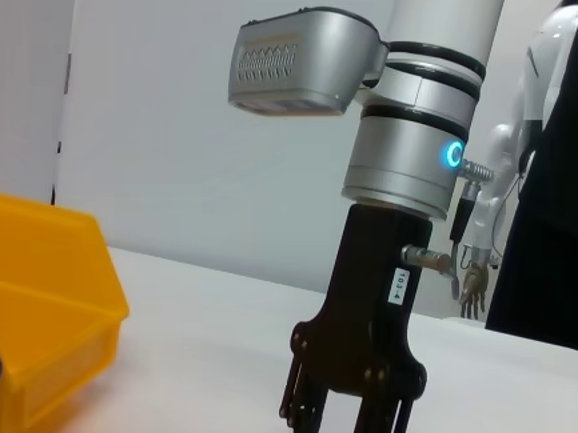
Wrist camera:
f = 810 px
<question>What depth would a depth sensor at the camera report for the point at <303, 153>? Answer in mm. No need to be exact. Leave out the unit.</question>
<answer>846</answer>
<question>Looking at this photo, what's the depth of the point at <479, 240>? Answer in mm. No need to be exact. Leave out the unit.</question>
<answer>2355</answer>
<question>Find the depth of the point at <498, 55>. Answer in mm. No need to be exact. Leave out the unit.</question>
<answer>2238</answer>
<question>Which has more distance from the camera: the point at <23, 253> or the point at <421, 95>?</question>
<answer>point at <23, 253></answer>
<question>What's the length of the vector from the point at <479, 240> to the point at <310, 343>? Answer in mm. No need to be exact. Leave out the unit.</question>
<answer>2016</answer>
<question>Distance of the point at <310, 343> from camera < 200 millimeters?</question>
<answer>No</answer>
